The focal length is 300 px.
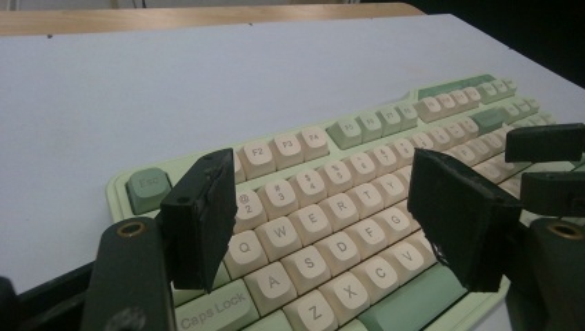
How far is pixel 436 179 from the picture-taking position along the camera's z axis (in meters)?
0.087

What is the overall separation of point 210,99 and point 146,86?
0.054 meters

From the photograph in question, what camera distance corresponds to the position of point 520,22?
2.062 ft

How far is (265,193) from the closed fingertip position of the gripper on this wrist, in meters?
0.044

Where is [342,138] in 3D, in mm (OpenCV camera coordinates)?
(33, -17, 190)

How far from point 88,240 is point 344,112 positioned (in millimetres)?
212

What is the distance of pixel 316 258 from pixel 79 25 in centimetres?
34.2

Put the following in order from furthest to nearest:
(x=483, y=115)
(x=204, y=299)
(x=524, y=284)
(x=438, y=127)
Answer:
1. (x=483, y=115)
2. (x=438, y=127)
3. (x=204, y=299)
4. (x=524, y=284)

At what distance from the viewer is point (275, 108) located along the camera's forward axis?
25.8cm

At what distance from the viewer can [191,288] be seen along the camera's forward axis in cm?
7.3

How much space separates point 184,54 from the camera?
0.290 m

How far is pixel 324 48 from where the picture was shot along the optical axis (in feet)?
1.157

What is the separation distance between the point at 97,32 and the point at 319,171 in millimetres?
284

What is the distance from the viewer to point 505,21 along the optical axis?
25.58 inches

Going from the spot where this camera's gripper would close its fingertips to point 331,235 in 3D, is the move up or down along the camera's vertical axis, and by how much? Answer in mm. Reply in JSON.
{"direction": "down", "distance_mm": 29}

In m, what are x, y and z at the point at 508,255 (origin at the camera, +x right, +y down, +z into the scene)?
(0.049, 0.021, 0.067)

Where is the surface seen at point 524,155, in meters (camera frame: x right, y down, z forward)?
(0.154, -0.006, 0.195)

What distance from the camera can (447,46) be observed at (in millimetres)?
432

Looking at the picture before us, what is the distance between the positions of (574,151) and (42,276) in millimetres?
304

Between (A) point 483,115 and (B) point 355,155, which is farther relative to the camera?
(A) point 483,115

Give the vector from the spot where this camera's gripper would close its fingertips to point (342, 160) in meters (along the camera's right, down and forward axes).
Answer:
(0.020, -0.009, 0.065)

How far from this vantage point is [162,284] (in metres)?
0.052

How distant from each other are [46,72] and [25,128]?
6.8 centimetres

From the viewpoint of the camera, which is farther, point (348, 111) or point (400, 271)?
point (348, 111)

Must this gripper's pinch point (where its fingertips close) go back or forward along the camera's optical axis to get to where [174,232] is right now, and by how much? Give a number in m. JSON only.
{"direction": "back", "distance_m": 0.044}

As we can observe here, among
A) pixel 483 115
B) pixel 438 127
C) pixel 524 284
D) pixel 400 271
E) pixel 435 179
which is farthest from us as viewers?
pixel 483 115

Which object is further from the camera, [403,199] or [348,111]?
[348,111]
